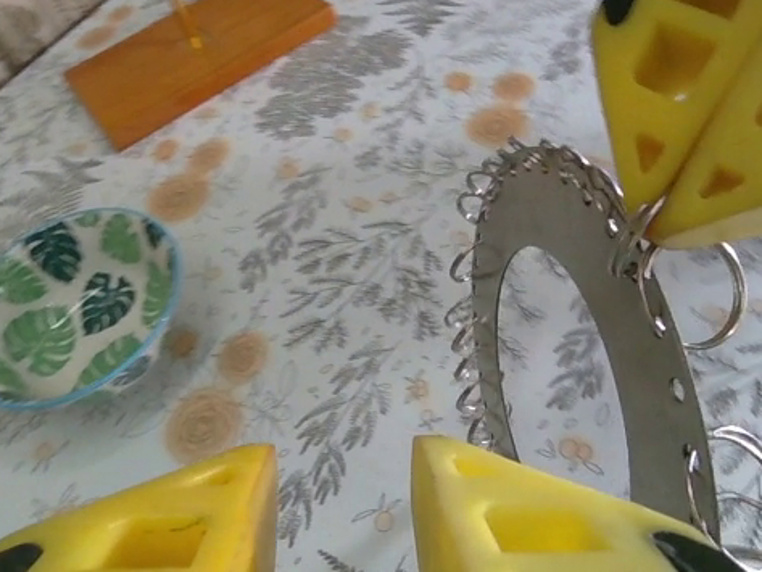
**Question:** How far are the fingers' ends from the patterned bowl at [55, 313]?
**Answer:** 318 millimeters

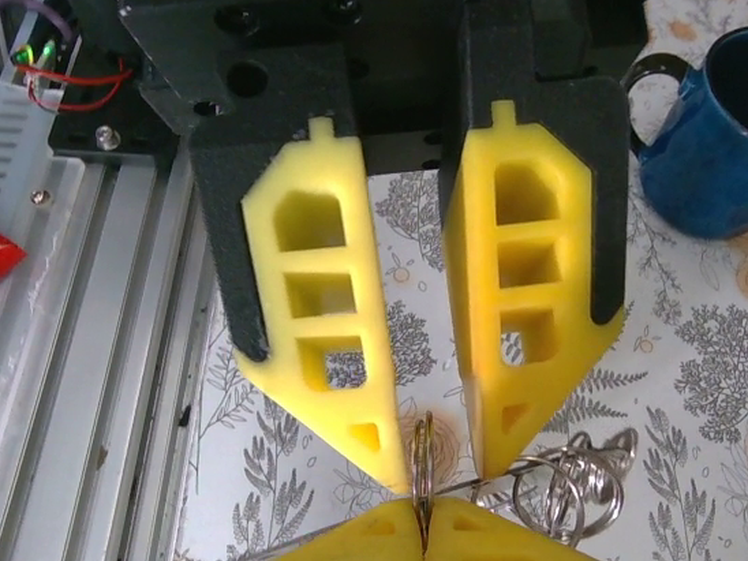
**Question:** How far are the fingers' ends from the blue mug at [740, 133]?
**Answer:** 258 millimeters

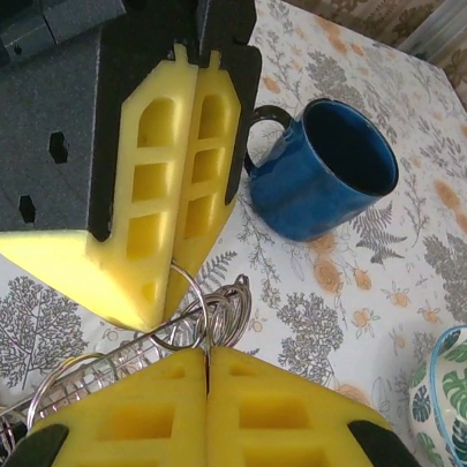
**Question:** How far are the fingers' ends from the blue mug at [330, 171]?
**Answer:** 233 millimeters

